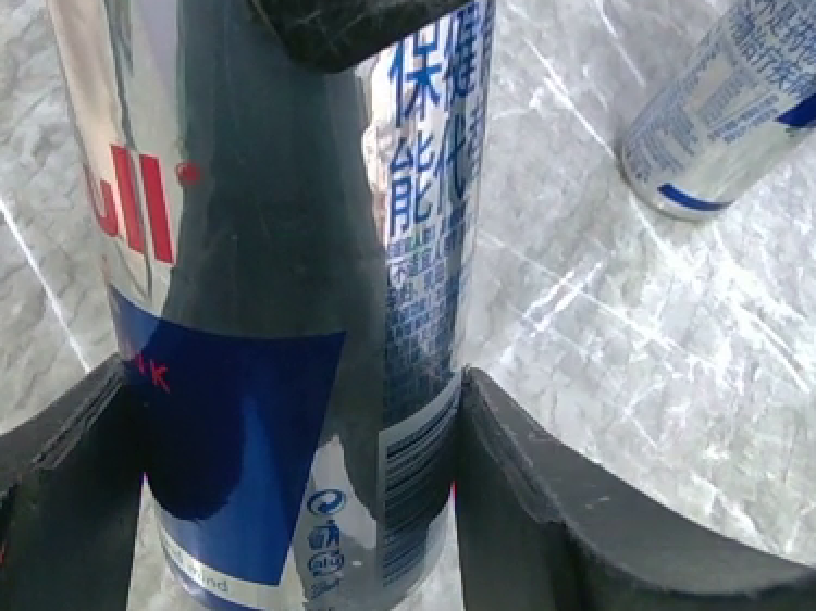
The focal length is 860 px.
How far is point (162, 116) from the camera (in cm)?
8.7
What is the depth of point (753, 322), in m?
0.335
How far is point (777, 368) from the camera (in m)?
0.328
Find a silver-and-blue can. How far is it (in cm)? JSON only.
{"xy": [283, 209], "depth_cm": 9.2}
